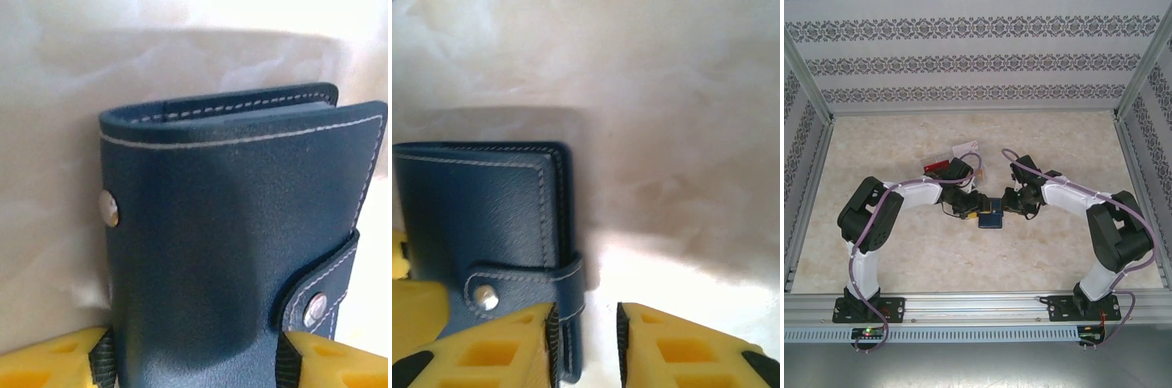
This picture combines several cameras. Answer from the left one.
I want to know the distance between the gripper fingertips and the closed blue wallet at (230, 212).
About 0.039 meters.
